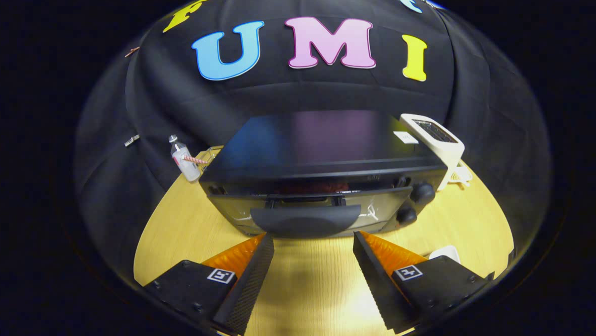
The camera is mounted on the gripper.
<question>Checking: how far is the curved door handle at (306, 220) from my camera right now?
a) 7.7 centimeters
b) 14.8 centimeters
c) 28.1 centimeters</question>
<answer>b</answer>
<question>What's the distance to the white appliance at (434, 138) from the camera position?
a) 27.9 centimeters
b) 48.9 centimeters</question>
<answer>a</answer>
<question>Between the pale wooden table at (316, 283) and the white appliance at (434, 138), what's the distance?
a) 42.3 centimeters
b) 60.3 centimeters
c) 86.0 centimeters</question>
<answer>a</answer>
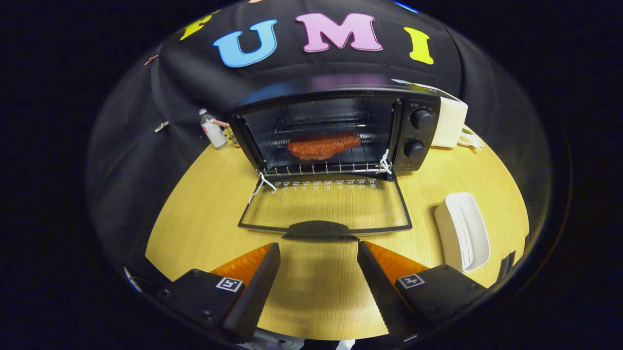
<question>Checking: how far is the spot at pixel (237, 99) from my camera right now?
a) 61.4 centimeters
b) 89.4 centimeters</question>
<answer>a</answer>
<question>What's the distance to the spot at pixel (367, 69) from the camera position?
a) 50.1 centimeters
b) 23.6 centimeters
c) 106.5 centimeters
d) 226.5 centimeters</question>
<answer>a</answer>
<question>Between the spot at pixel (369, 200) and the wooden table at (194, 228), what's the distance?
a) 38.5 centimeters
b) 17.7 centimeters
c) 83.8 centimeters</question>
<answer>a</answer>
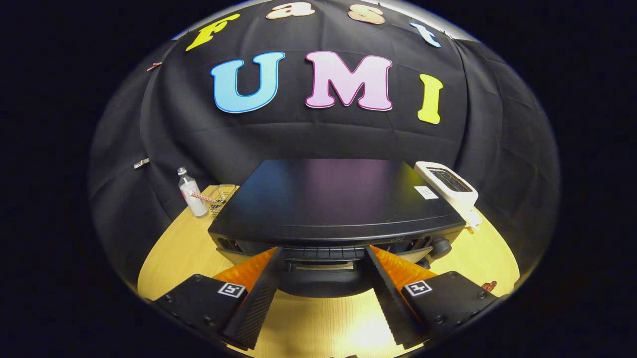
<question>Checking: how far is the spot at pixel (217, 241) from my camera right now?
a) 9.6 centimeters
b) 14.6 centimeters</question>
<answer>b</answer>
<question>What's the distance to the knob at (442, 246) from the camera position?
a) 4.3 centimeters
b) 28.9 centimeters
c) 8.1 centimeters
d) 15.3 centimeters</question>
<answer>d</answer>
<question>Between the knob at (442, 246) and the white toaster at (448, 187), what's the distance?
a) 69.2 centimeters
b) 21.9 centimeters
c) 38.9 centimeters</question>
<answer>b</answer>
